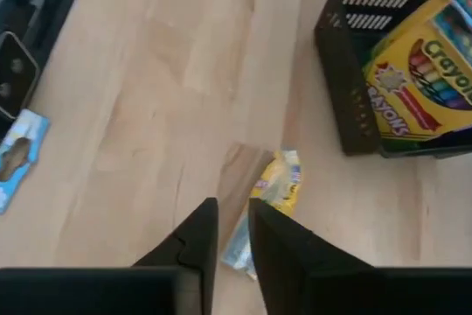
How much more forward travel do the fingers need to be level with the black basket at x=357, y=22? 20.6 centimetres
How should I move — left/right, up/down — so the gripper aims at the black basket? right 13.1 centimetres, up 8.4 centimetres
